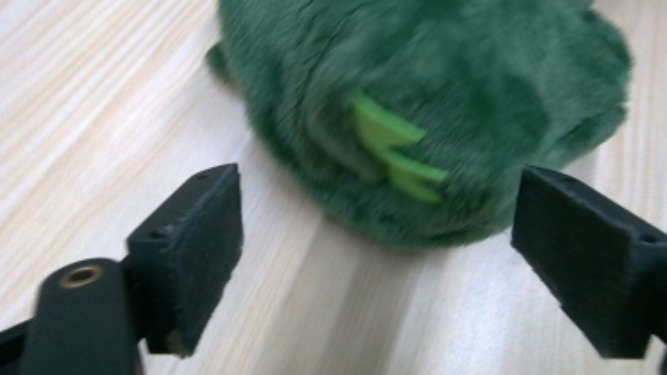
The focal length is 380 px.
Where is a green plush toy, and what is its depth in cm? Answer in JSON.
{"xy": [426, 67], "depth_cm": 11.6}
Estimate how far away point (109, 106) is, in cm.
16.5
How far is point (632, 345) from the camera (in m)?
0.068
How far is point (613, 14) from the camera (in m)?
0.226
